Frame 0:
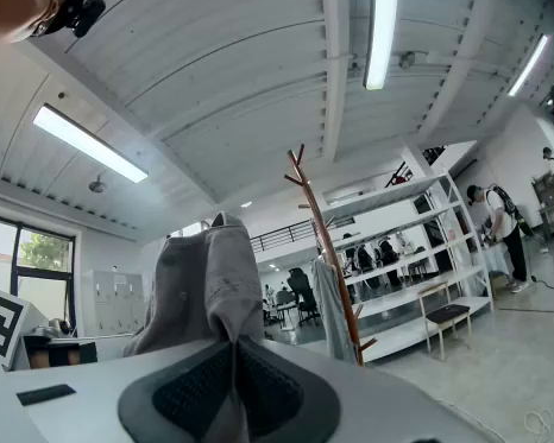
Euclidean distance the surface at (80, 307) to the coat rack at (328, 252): 3.2m
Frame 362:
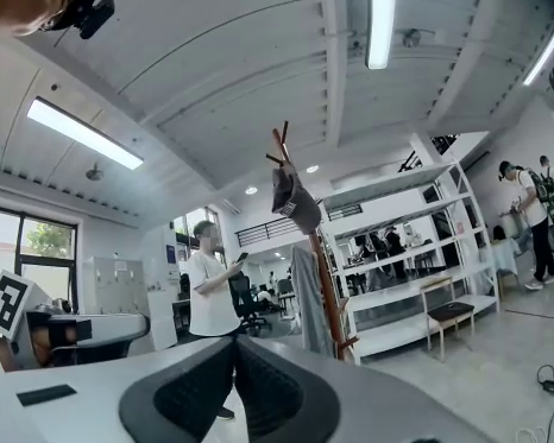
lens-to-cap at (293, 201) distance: 0.6m
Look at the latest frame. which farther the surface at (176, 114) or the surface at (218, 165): the surface at (218, 165)
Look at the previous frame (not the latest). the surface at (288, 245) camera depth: 8.0m
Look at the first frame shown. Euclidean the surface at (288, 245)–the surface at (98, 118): 7.5m
